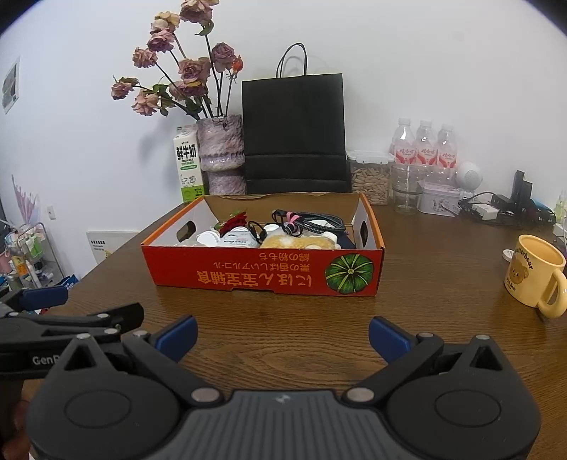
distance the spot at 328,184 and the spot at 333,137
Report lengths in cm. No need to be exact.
~12 cm
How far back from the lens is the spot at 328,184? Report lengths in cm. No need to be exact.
~63 cm
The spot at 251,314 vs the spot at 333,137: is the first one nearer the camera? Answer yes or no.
yes
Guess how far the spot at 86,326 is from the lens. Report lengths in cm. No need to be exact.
~11 cm
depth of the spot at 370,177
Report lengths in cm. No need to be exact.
~60 cm
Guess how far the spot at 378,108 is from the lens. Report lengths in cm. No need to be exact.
~60 cm
